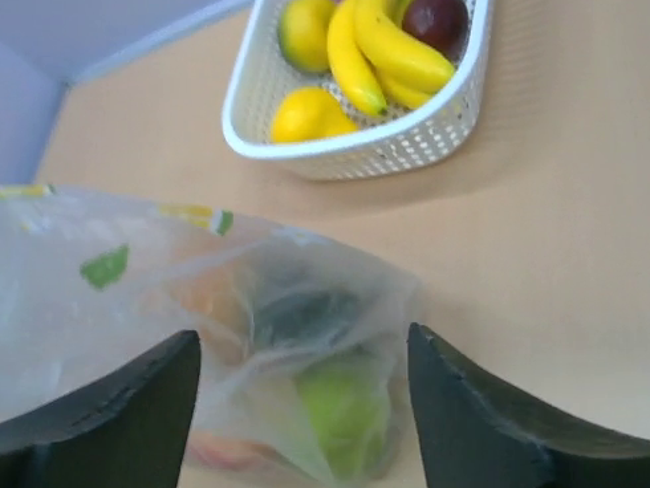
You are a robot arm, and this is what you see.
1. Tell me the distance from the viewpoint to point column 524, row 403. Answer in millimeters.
89
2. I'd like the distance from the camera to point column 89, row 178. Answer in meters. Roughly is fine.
0.75
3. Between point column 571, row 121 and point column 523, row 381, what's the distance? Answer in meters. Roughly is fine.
0.20
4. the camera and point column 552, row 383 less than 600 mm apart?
yep
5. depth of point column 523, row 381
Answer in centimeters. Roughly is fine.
34
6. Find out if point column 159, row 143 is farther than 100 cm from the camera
nope
